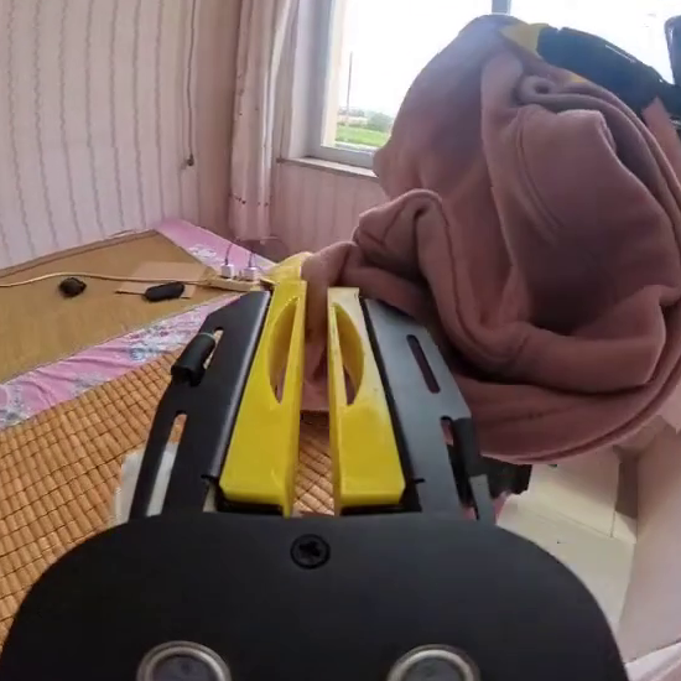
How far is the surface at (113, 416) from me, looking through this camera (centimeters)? The surface at (113, 416) lies at roughly 75.8 cm from the camera.
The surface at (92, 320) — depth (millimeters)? The z-distance from the camera to the surface at (92, 320) is 1039 mm.
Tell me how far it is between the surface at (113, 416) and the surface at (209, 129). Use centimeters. Between the surface at (113, 416) and the surface at (209, 129), the distance is 172.7 cm.
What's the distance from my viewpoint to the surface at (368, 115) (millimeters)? Relative to the camera, the surface at (368, 115) sits at a depth of 1631 mm.
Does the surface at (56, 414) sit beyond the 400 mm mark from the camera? Yes.
